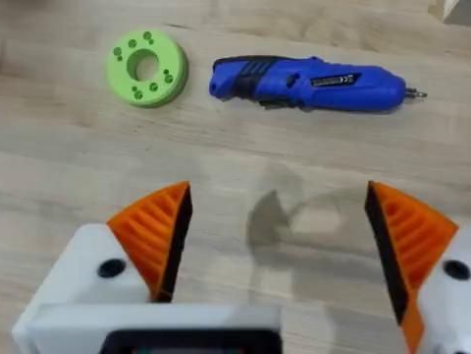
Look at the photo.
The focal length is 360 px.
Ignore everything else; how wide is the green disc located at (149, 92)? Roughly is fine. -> roughly 9 centimetres
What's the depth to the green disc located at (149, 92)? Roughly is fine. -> roughly 40 centimetres
